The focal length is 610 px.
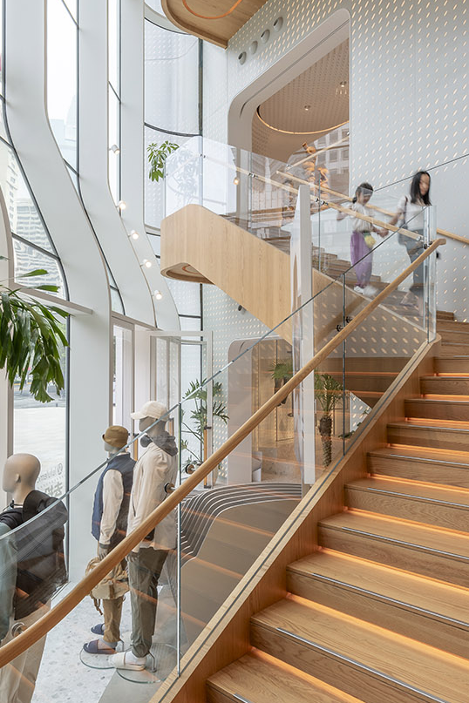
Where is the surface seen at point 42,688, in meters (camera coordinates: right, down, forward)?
(-0.63, 1.10, 1.96)

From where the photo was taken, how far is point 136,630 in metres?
2.36

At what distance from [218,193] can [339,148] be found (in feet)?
7.36

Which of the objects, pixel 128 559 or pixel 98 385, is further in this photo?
pixel 98 385

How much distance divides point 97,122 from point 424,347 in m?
5.79

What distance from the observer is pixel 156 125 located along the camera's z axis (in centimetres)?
1363

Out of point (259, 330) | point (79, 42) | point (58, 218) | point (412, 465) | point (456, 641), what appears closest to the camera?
point (456, 641)

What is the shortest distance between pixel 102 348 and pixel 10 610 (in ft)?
17.4

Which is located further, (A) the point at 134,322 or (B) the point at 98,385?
(A) the point at 134,322

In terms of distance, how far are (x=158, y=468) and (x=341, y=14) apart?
8.41m

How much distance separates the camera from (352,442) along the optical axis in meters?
3.57

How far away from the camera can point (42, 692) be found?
1.96 m

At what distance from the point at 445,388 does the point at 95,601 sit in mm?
2767

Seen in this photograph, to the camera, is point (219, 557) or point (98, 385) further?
point (98, 385)

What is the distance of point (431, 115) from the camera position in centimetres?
751

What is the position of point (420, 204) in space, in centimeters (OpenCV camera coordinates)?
(172, -136, 568)

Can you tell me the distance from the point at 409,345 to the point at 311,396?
1.29 m

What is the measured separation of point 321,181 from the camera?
7642 mm

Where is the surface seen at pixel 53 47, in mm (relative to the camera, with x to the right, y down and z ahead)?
(-2227, -3739, 7628)

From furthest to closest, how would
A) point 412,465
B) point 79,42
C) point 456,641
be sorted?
1. point 79,42
2. point 412,465
3. point 456,641

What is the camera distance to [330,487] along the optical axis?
3.26 m

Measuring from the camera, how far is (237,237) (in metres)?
7.46

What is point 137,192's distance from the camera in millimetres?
11093
